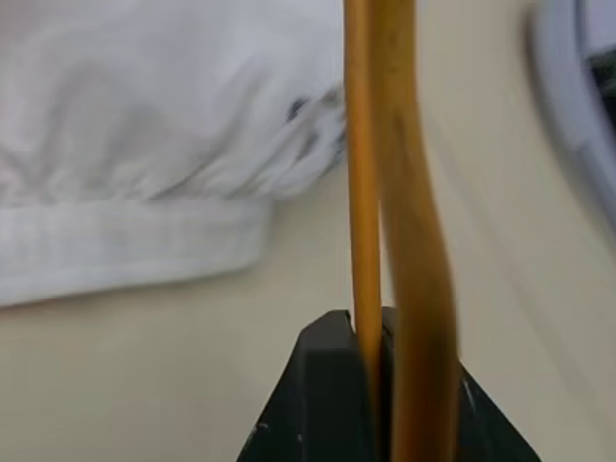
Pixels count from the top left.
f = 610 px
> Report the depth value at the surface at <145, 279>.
approximately 183 mm
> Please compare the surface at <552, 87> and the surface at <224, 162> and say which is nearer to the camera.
the surface at <224, 162>
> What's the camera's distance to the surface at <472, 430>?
approximately 65 mm
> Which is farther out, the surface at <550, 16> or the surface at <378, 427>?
the surface at <550, 16>
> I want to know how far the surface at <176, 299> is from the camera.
approximately 190 mm
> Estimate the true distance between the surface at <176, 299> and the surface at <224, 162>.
approximately 45 mm
